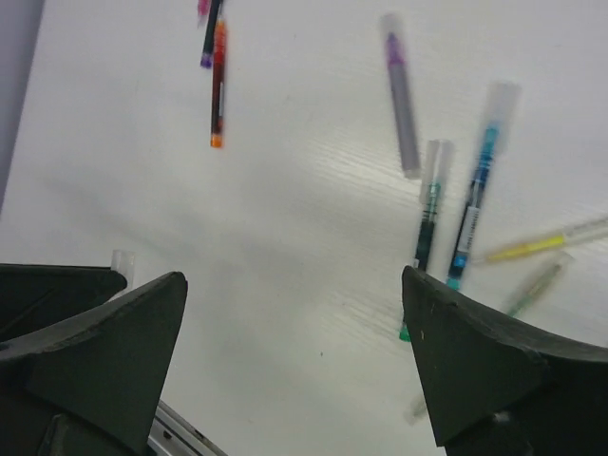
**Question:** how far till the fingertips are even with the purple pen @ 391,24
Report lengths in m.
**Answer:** 0.21

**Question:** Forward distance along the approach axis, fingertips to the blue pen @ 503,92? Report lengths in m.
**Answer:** 0.14

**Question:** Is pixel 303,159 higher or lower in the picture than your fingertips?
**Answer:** higher

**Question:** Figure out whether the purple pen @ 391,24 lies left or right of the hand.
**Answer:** right

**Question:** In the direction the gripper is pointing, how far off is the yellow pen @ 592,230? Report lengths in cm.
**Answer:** 6

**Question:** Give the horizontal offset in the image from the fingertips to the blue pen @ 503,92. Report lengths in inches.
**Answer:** 5 right

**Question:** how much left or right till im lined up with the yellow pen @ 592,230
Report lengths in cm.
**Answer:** 17 right

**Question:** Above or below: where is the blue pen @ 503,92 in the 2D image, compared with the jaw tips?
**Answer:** above

